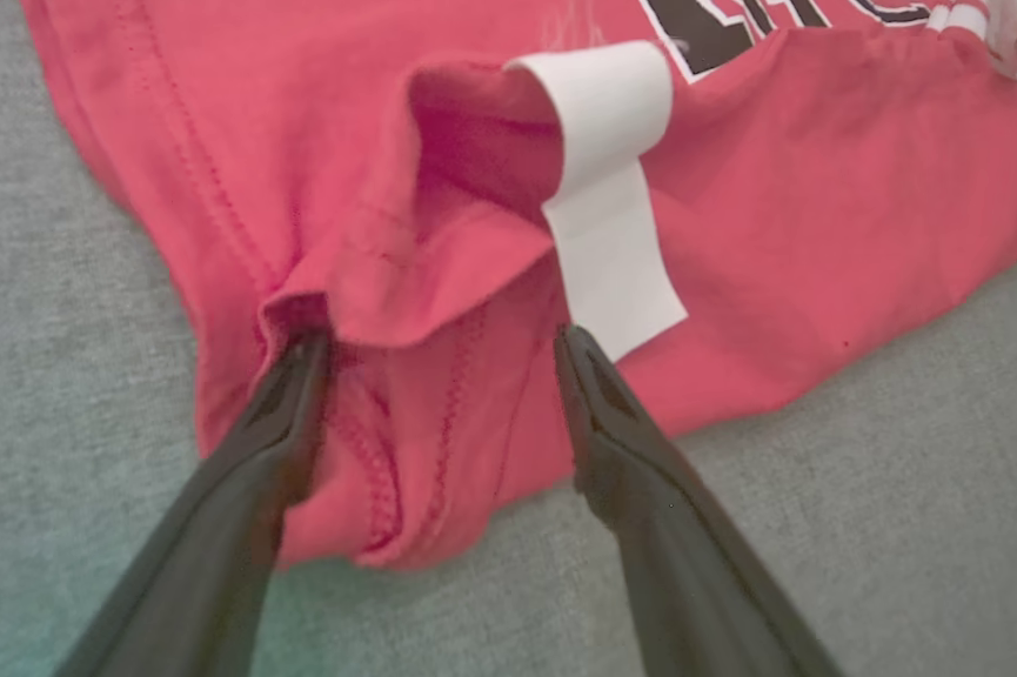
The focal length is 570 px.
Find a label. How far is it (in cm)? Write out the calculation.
Pixel: (609, 203)
Edges: (588, 49), (645, 342)
Size in the image = sqrt((645 - 588)^2 + (342 - 49)^2) = 298 px
True size: about 5.6 cm
Depth = focal length * true size / size in the image = 570 * 5.6 / 298 = 10.7 cm
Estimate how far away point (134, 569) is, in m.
0.061
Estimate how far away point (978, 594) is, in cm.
14.5
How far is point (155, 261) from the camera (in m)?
0.097
